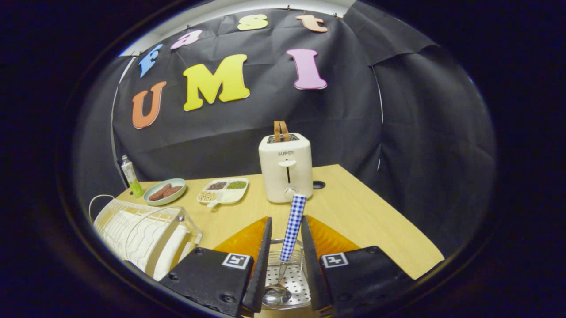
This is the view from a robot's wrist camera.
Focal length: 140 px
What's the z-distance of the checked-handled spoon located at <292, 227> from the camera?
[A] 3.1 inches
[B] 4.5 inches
B

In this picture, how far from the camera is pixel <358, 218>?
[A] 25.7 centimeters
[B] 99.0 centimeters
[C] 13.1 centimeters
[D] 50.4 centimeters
A

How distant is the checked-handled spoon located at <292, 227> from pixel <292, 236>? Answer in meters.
0.010 meters

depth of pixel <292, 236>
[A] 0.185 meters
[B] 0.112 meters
B

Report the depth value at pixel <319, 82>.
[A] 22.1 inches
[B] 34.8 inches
A

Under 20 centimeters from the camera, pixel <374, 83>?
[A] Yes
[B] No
B

